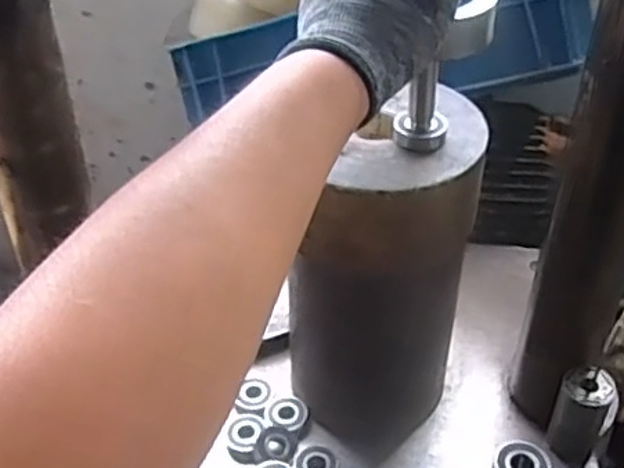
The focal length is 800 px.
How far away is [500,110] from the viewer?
3.057ft

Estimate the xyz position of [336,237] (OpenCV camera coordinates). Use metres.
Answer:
(0.016, 0.002, 0.516)

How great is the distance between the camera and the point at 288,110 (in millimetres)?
352

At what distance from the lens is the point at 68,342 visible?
0.822 ft

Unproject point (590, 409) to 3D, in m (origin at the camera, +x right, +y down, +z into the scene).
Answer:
(0.209, 0.131, 0.593)

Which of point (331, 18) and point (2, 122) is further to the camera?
point (2, 122)

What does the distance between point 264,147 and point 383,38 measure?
0.097 m

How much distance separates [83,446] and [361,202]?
27.8 cm

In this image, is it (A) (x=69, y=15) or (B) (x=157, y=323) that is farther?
(A) (x=69, y=15)

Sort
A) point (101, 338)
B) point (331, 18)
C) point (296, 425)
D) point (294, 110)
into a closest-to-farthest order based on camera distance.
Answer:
point (101, 338) < point (294, 110) < point (331, 18) < point (296, 425)

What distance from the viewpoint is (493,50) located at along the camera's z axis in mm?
780

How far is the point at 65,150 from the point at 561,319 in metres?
0.378

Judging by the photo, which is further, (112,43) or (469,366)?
(112,43)

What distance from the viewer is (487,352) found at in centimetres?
71.2

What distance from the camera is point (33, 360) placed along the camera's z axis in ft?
0.801

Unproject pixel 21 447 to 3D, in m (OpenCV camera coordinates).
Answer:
(-0.082, 0.060, 0.228)

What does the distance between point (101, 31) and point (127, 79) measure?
8.0cm

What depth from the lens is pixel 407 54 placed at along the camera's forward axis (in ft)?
1.310

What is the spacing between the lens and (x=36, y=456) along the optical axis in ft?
0.756

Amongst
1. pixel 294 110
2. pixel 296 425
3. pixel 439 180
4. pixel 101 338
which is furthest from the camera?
pixel 296 425

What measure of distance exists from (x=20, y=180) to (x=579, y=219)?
385 millimetres

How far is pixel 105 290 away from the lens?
0.872 feet

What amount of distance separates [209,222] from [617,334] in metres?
0.616
